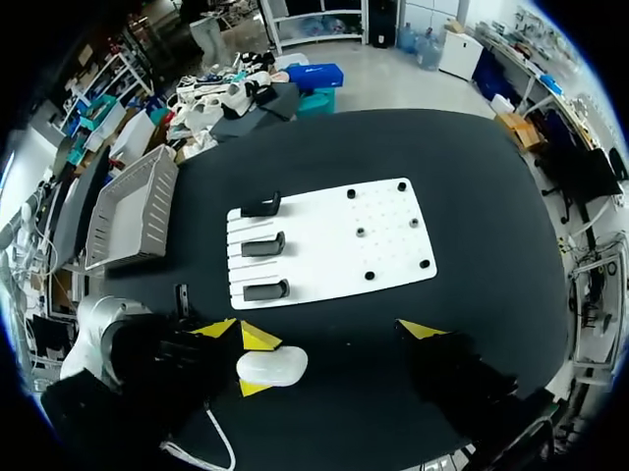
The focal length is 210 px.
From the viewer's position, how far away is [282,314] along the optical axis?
276mm

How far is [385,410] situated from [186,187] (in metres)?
0.545

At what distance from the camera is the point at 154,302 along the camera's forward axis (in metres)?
0.307

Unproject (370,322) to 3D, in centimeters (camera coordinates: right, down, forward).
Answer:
(6.9, 10.2, 25.9)

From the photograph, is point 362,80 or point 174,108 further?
point 362,80

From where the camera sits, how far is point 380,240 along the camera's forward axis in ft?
0.911

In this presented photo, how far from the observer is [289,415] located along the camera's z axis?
9.22 inches

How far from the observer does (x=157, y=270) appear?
1.060 ft

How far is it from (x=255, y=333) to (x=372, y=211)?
0.225 m

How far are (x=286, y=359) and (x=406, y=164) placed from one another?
0.335m

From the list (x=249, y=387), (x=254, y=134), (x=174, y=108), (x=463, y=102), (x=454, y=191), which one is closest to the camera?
(x=249, y=387)

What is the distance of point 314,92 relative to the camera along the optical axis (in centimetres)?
101.0

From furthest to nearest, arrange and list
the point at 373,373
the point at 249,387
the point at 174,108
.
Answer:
the point at 174,108
the point at 373,373
the point at 249,387

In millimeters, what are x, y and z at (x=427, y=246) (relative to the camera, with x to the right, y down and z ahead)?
(154, 1, 267)

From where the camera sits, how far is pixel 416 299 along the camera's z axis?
25.8 cm

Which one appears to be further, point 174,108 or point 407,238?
point 174,108

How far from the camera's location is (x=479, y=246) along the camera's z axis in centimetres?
26.2

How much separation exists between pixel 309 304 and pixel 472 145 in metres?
0.450

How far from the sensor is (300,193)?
0.320 meters

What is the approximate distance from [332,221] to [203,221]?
0.759 feet

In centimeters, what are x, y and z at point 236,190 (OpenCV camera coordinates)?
(-14.6, -9.9, 33.9)

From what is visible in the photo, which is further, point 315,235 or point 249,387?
point 315,235

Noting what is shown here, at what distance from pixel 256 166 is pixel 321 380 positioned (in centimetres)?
36.9
